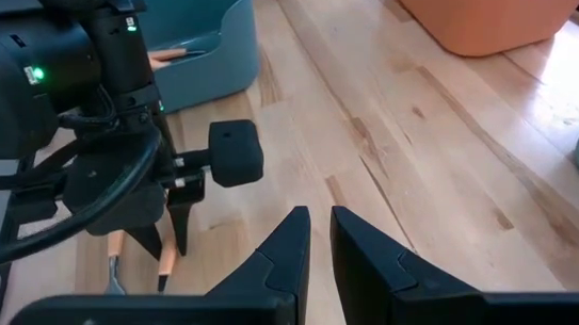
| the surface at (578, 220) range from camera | 28 centimetres. |
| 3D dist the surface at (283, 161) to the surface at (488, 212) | 20 centimetres. |
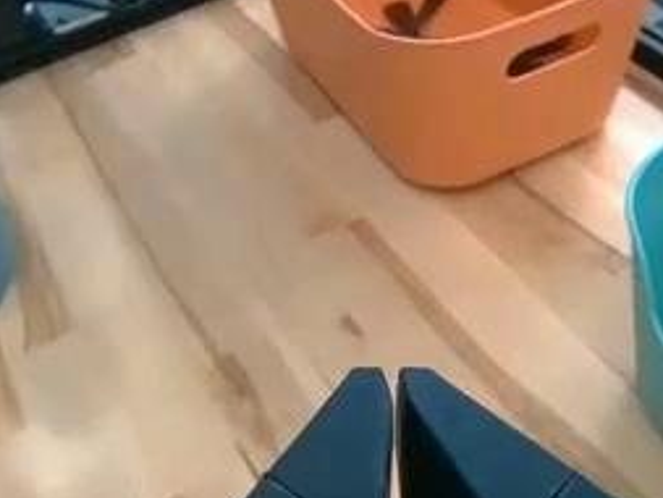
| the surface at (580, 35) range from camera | 48 centimetres. |
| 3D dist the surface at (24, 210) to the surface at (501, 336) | 32 centimetres. |
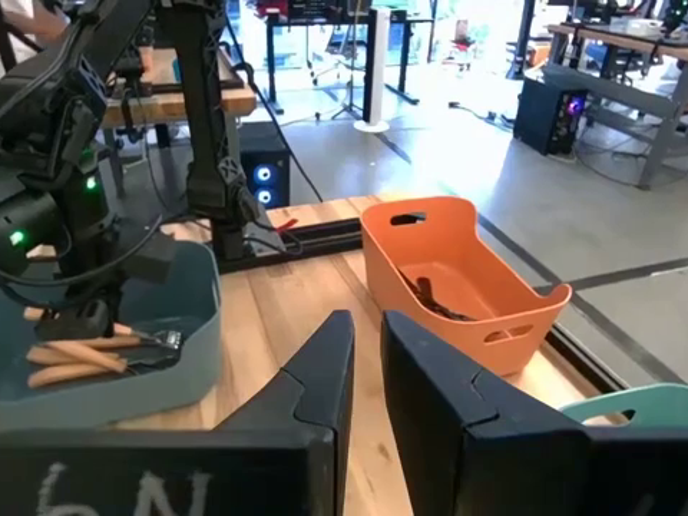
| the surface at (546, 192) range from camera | 305 centimetres. |
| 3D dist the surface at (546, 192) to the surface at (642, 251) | 73 centimetres. |
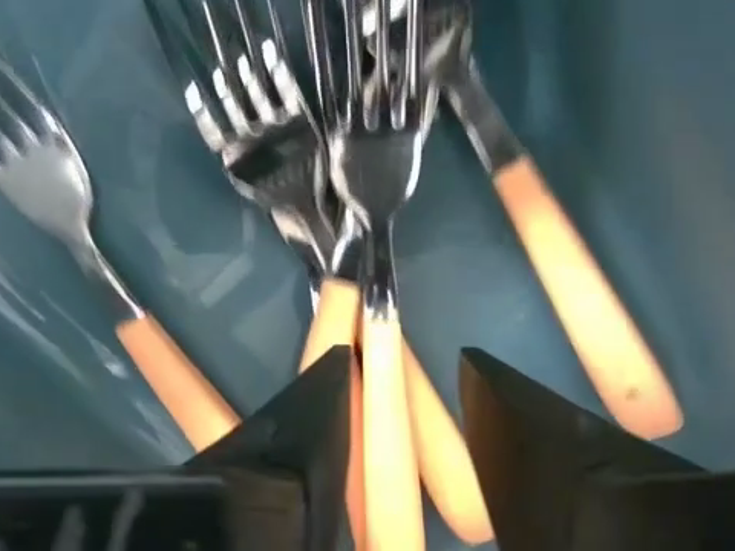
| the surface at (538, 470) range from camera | 7 centimetres. |
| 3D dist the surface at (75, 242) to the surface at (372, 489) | 10 centimetres. |
